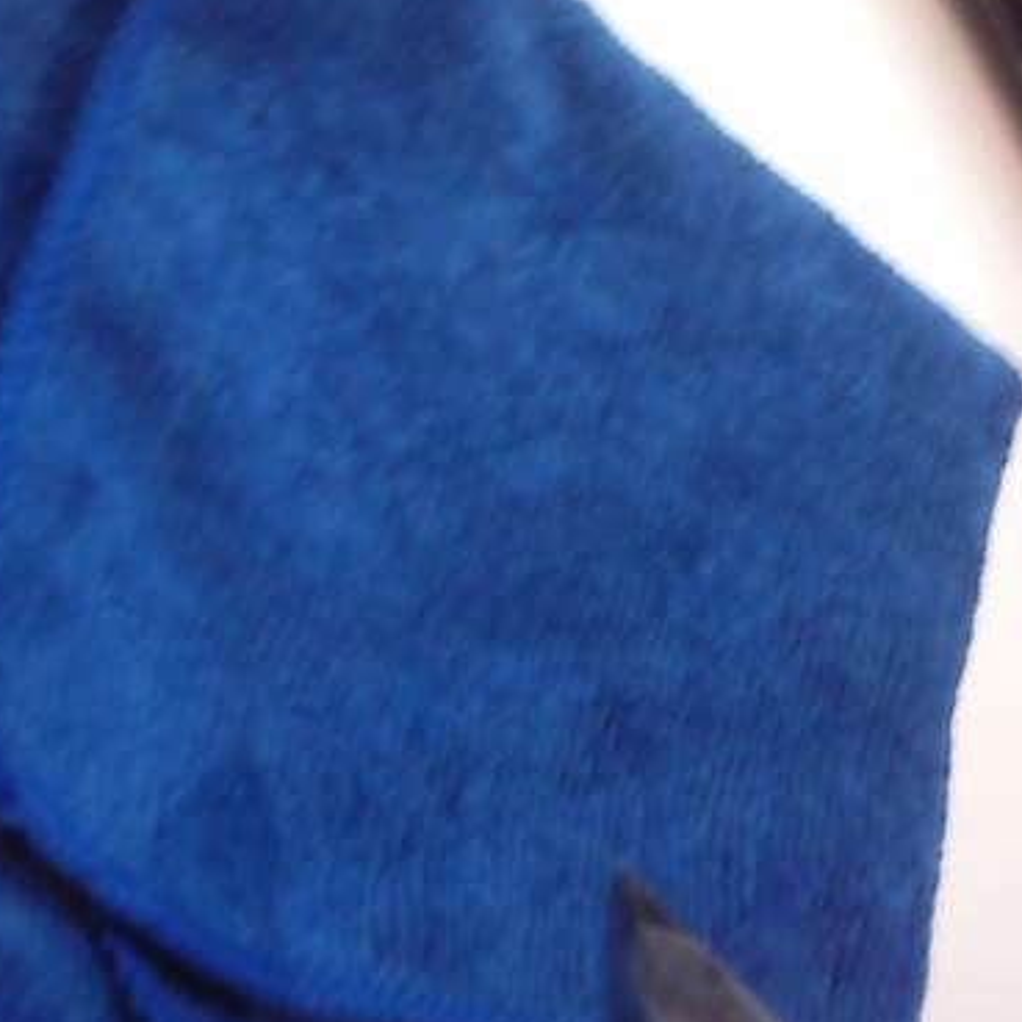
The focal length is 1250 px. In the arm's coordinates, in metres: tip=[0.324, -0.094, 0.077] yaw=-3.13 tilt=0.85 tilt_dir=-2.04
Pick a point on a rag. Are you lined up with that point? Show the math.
Rag: at (369, 474)
Where the gripper would land, going straight down: (95, 875)
Offset right in the picture ≈ 0.033 m
Offset up in the picture ≈ 0.044 m
Picture right, in the arm's axes = (cos(yaw), sin(yaw)) = (cos(-3.13), sin(-3.13)) = (-1.000, -0.012)
Picture up, in the arm's axes = (-sin(yaw), cos(yaw)) = (0.012, -1.000)
Move = offset right * picture right + offset up * picture up = 0.033 * (-1.000, -0.012) + 0.044 * (0.012, -1.000) = (-0.032, -0.044) m
New position = tip + move = (0.324, -0.094) + (-0.032, -0.044) = (0.292, -0.138) m
Length of the move = sqrt((-0.032)^2 + (-0.044)^2) = 0.054 m
Lined up (within 0.02 m)? 0.054 >= 0.02, so no
